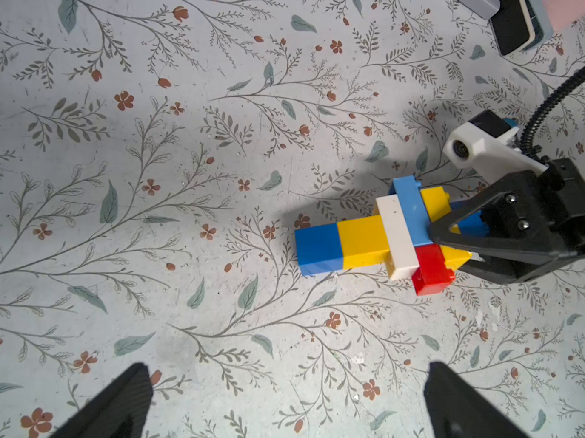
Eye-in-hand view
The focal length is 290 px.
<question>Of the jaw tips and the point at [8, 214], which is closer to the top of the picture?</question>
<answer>the point at [8, 214]</answer>
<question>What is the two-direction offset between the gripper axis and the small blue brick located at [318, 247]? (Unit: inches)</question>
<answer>1.2 in to the right, 1.9 in down</answer>
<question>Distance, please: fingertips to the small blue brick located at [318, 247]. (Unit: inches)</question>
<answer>6.2 in</answer>
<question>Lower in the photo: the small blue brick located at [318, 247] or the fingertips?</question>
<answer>the fingertips</answer>
